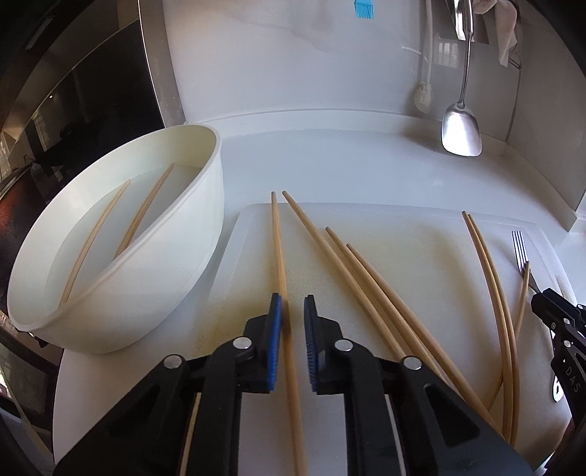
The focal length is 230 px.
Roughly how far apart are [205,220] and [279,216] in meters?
0.071

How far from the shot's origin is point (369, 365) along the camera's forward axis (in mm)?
64

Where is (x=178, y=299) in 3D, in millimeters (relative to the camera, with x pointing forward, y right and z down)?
(142, -81, 39)

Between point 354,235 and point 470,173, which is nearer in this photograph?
point 354,235

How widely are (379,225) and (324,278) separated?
0.237ft

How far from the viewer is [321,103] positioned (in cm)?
35.4

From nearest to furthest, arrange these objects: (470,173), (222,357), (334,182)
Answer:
(222,357) → (334,182) → (470,173)

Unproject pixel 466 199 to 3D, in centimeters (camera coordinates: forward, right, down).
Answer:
(21.8, 21.8, -5.7)

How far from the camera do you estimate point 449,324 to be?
116 millimetres

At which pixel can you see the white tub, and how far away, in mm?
(205,204), 141 mm

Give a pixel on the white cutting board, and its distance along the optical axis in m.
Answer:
(403, 264), 0.153 m

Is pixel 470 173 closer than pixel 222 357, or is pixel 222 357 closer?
pixel 222 357

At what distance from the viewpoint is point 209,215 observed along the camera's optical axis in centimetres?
15.1

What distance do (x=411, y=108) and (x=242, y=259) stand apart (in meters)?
0.422

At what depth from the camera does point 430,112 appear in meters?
0.322

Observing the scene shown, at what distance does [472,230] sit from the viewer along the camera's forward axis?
165mm

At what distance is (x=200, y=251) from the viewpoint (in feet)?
0.490

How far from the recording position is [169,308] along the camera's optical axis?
0.136 meters

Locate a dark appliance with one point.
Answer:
(73, 91)

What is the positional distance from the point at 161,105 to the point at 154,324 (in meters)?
0.363
